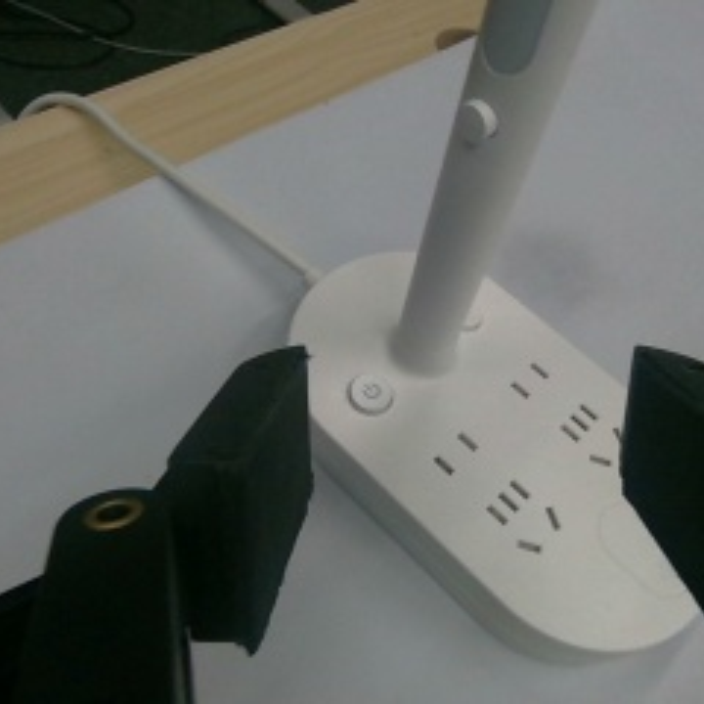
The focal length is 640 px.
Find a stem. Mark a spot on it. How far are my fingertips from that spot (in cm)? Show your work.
Where the fingertips would meet: pixel (468, 388), depth ≈ 11.2 cm
Stem: pixel (479, 177), depth ≈ 15.7 cm
Forward = object depth − fingertip depth = 15.7 − 11.2 = 4.5 cm
Right of the fingertips ≈ 0.7 cm
Down from the fingertips ≈ -4.9 cm
Distance = √(forward² + right² + down²) = √(4.5² + 0.7² + (-4.9)²) = 6.7 cm
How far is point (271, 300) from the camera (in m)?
0.28
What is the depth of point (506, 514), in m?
0.21
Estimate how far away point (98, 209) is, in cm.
28.8
